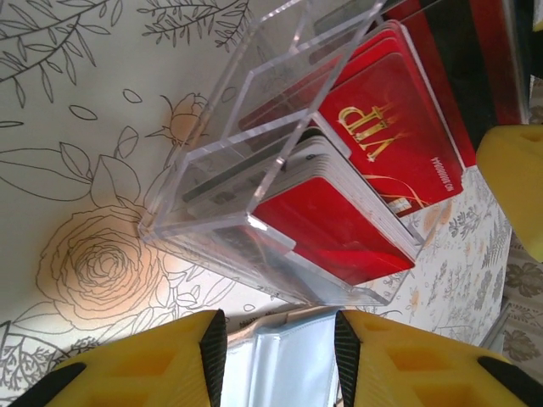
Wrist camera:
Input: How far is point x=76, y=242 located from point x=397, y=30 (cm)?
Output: About 11.1 centimetres.
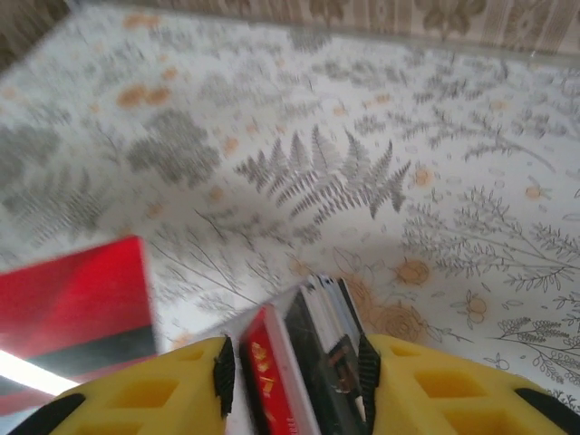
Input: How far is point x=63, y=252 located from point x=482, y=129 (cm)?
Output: About 39.8 centimetres.
